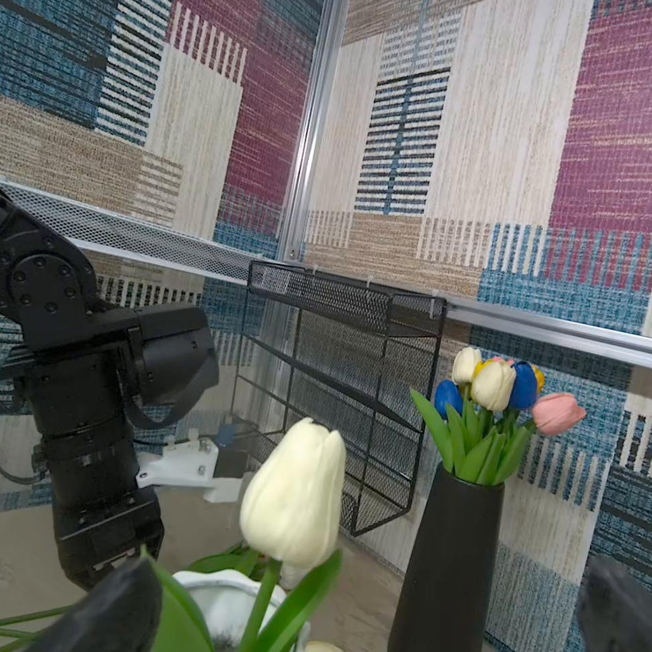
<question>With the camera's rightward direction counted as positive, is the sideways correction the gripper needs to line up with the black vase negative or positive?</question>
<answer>Positive.</answer>
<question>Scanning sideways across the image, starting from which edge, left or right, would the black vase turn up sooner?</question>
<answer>Right.</answer>
